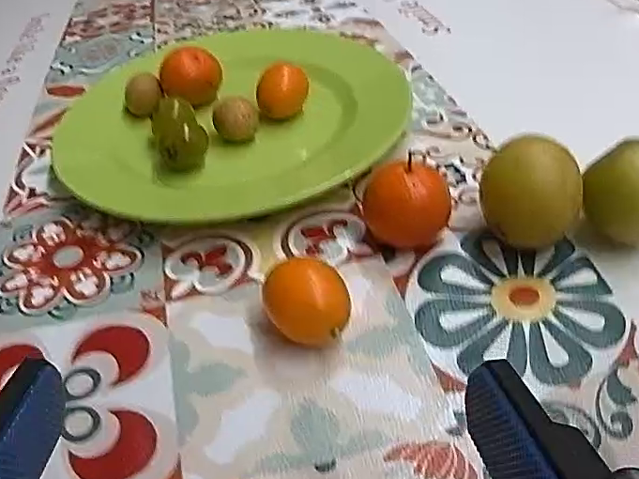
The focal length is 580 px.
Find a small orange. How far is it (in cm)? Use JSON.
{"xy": [307, 299], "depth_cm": 21.1}
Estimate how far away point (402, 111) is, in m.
0.312
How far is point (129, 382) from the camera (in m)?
0.221
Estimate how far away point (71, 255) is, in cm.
28.7
